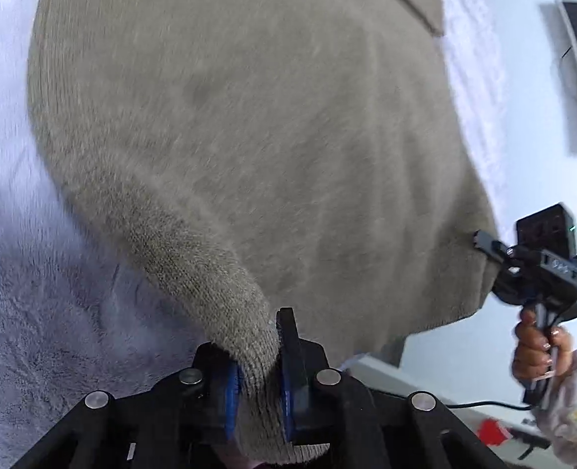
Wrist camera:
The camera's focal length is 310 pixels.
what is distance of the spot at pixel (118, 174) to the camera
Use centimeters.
Approximately 9.3 centimeters.

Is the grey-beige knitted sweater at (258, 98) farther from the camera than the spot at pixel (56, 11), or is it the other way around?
The grey-beige knitted sweater at (258, 98).

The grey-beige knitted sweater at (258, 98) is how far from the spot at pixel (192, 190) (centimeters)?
Approximately 5.4 centimeters.

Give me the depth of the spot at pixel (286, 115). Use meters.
Approximately 0.145 meters.

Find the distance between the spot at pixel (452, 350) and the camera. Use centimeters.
Approximately 145.5 centimeters.

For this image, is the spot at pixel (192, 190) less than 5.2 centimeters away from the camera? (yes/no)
No.

